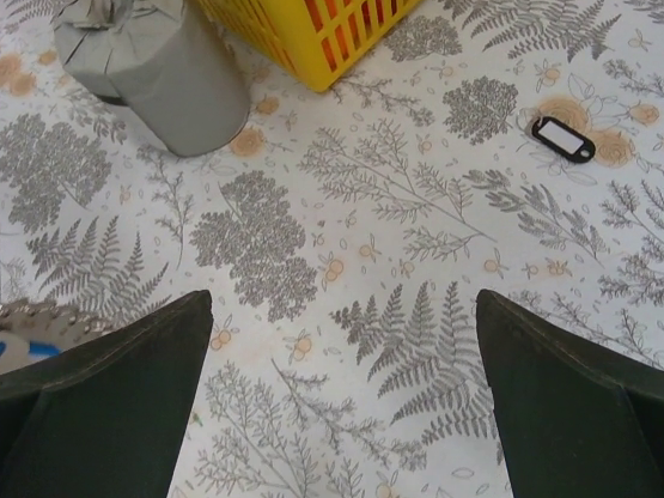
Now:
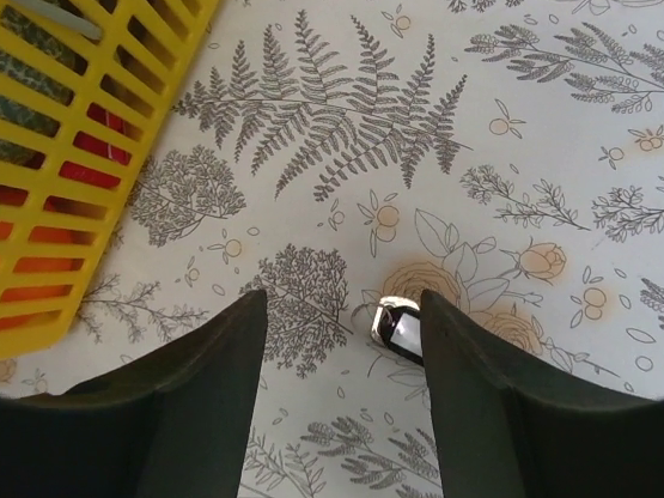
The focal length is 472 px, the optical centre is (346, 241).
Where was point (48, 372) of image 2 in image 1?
[299, 114]
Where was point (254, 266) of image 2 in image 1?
[458, 83]
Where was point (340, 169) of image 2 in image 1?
[528, 45]
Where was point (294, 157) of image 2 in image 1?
[500, 33]
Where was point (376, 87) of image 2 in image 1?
[562, 10]
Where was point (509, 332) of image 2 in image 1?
[613, 145]
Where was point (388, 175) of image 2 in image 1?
[558, 53]
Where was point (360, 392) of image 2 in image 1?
[509, 158]
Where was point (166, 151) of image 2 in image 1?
[417, 15]
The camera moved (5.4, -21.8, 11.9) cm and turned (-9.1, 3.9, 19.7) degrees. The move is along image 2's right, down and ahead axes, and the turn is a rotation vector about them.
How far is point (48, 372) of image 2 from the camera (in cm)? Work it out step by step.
Same point in image 1: (299, 114)
Lens distortion: small
Without the rotation = (299, 114) rotated by (9.1, -3.9, -19.7) degrees = (207, 60)
Disparity in y = 60 - 372 = -312 px
Pixels from centre = 60 - 241 = -181 px
Depth = (focal length * move down - pixels from centre * move ahead) / disparity = (472 * (-21.8) - (-181) * 11.9) / (-312) = (-10289.6 - (-2153.9)) / (-312) = -8135.7 / (-312) = 26.1 cm
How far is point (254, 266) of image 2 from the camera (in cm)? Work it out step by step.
Same point in image 1: (458, 83)
Lens distortion: small
Without the rotation = (458, 83) rotated by (9.1, -3.9, -19.7) degrees = (356, -28)
Disparity in y = -28 - 266 = -294 px
Pixels from centre = -28 - 241 = -269 px
Depth = (focal length * move down - pixels from centre * move ahead) / disparity = (472 * (-21.8) - (-269) * 11.9) / (-294) = (-10289.6 - (-3201.1)) / (-294) = -7088.5 / (-294) = 24.1 cm
